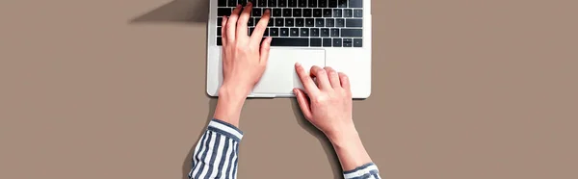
Say the depth of the shirt cuff at (225, 129).
A) 2002 mm
B) 903 mm
C) 1344 mm
D) 2980 mm
Answer: B)
Quick sanity check: the spacebar key at (290, 41) more than 500 mm out from the camera?
A) Yes
B) No
Answer: A)
Please compute the straight-line distance between the shirt cuff at (225, 129) and the spacebar key at (290, 41).
A) 202 mm
B) 659 mm
C) 365 mm
Answer: A)
depth of the point at (133, 118)
A) 3262 mm
B) 1760 mm
C) 512 mm
D) 950 mm
Answer: D)
